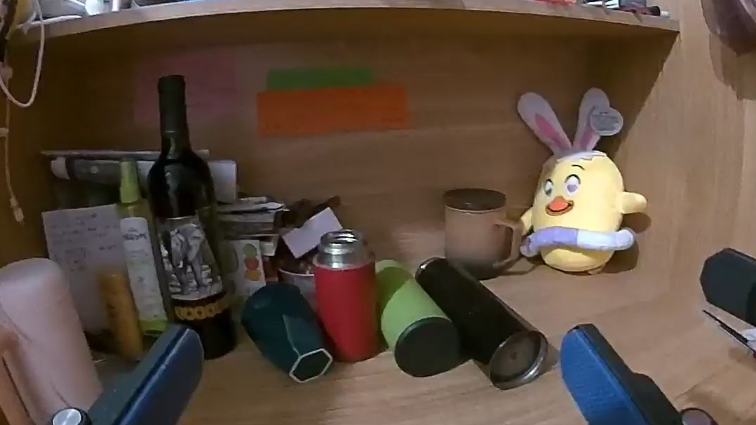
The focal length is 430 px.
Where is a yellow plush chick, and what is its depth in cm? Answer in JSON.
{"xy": [579, 216], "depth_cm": 55.2}
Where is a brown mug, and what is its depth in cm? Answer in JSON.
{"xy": [475, 233], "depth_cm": 58.2}
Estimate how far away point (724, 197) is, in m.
0.41
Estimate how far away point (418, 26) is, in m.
0.49
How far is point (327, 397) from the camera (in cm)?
37.1
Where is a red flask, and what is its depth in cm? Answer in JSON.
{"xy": [344, 297], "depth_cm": 40.6}
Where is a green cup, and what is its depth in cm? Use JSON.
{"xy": [418, 321], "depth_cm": 38.2}
